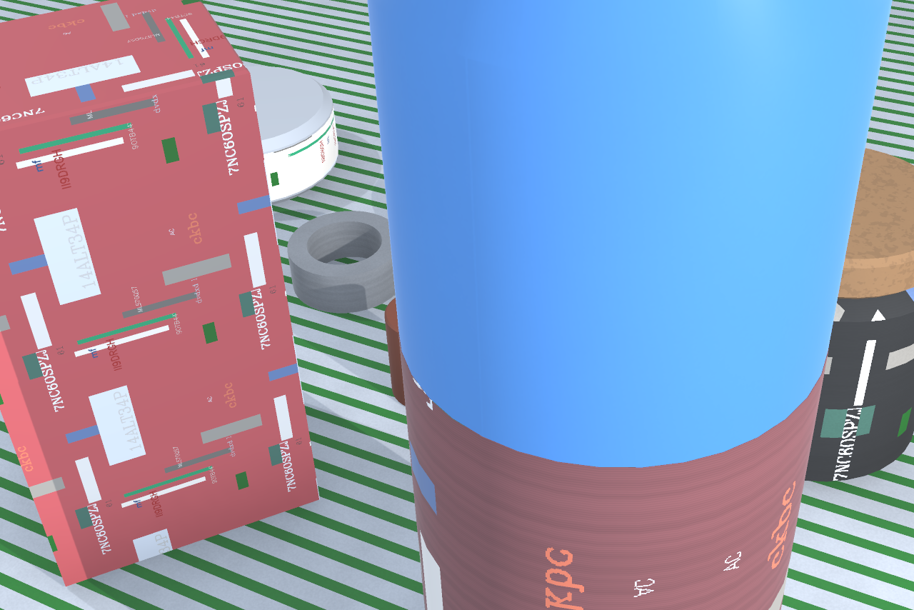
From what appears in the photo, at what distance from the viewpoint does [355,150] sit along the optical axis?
2.024 feet

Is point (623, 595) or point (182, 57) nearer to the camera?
point (623, 595)

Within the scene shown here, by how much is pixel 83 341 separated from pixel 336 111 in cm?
32.0

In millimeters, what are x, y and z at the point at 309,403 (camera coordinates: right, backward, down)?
(-56, -469, 38)

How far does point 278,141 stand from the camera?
56.1 cm

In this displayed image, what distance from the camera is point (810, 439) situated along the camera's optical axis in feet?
0.82

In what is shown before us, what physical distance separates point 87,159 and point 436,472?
138 millimetres

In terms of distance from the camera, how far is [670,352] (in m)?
0.20

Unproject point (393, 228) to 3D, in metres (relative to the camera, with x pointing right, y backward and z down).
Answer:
(-0.012, -0.227, -0.014)

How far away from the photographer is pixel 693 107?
0.18 metres

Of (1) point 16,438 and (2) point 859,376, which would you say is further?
(2) point 859,376

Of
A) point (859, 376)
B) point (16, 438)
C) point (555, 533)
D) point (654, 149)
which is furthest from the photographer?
point (859, 376)

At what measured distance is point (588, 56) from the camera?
174 millimetres

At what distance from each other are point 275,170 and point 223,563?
0.22 metres

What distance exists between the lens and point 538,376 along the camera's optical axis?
0.21m

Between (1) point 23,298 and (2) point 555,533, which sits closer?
(2) point 555,533

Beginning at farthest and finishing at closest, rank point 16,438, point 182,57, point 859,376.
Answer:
1. point 859,376
2. point 16,438
3. point 182,57

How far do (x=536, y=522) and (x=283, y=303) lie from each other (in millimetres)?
161

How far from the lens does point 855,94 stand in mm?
192

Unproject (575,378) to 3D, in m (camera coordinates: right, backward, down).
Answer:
(0.020, -0.210, 0.013)

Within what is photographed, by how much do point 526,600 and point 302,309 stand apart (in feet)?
0.93

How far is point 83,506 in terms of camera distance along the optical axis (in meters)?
0.39

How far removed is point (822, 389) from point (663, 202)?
0.23m
